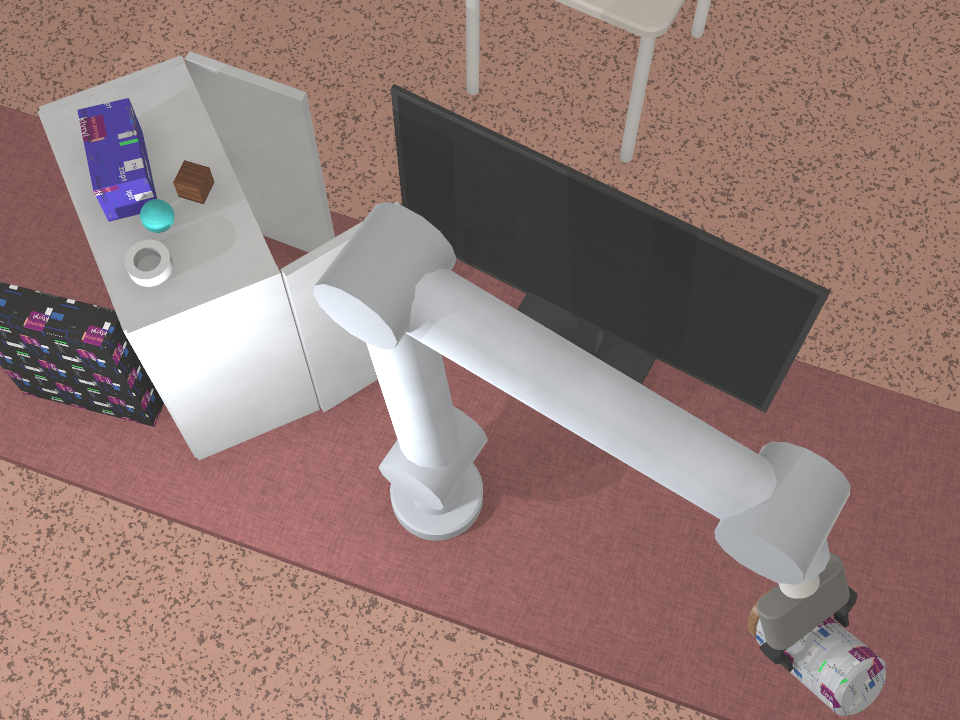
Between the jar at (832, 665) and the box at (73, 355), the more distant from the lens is the box.
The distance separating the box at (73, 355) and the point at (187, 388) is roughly 0.17 metres.
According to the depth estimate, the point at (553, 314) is 2.00 metres from the camera.
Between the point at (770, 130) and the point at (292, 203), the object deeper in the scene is the point at (770, 130).
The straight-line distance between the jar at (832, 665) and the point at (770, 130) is 1.73 metres.
